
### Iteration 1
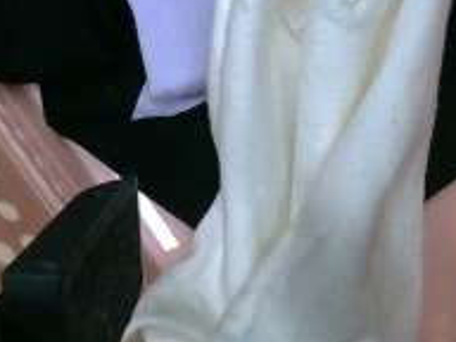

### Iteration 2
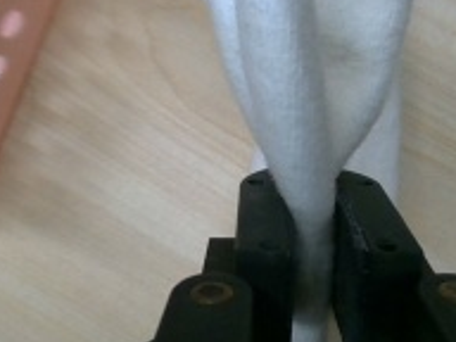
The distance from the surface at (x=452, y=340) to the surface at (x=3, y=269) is seven inches.
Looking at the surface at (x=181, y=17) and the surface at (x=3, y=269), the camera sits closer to the surface at (x=181, y=17).
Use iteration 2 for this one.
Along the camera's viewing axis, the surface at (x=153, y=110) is seven inches out.
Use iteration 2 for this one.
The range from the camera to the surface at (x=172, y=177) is seven inches.
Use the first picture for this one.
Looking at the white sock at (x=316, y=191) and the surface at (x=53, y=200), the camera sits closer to the white sock at (x=316, y=191).
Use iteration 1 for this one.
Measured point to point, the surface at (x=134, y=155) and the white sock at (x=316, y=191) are three inches apart.
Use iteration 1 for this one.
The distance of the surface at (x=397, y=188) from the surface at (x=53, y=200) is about five inches.
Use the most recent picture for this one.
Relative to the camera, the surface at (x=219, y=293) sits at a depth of three inches.
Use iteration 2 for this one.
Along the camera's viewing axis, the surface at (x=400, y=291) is three inches out.
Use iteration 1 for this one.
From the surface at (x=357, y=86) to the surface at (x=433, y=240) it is three inches.
